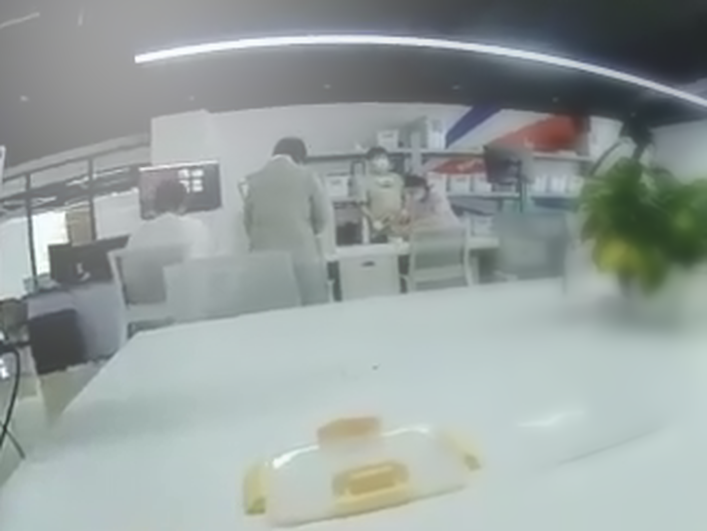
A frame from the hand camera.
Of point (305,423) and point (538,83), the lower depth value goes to point (305,423).
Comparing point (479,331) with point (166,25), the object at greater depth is point (166,25).
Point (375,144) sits 20 feet from the camera.
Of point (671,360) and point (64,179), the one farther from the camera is point (64,179).
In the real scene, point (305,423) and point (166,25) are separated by 13 feet, point to point.
